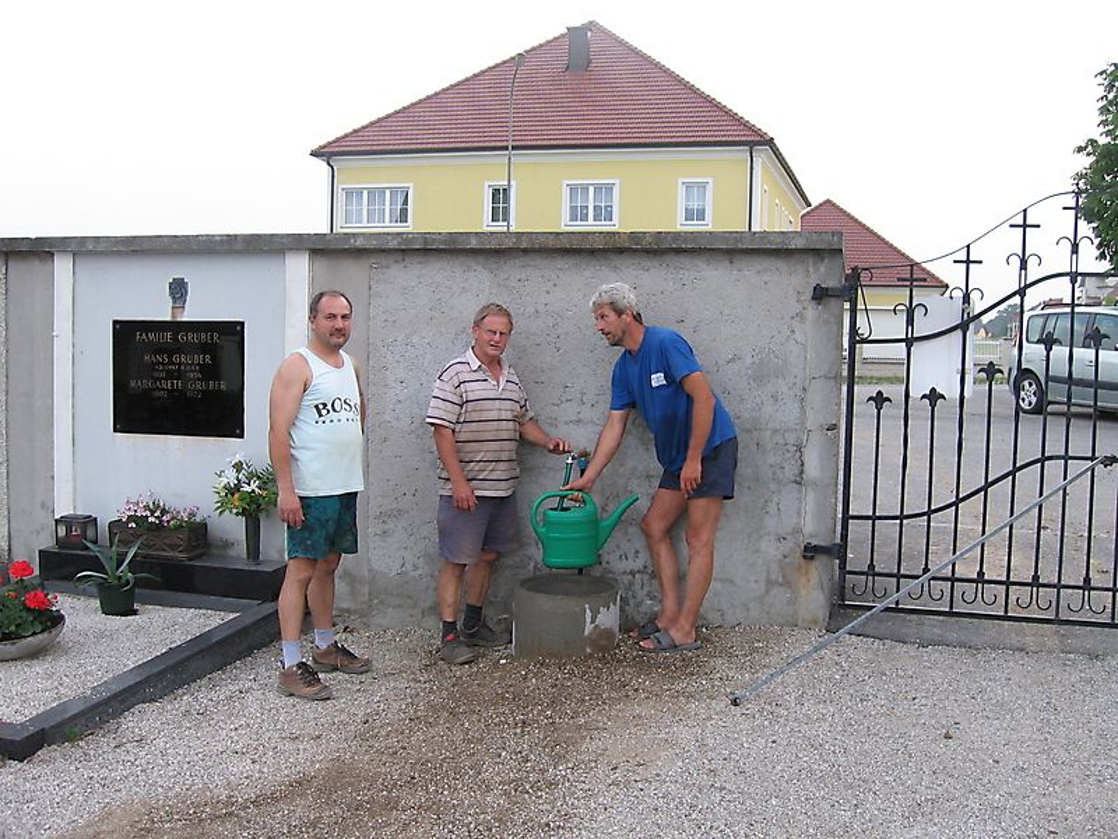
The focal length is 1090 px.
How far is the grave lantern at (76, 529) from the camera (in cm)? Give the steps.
Edges: (54, 531), (98, 531)
Actual size ≈ 26.0 cm
Apparent size = 98 - 54 = 44 px
Depth = focal length * actual size / apparent size = 1090 * 26.0 / 44 = 644.1 cm
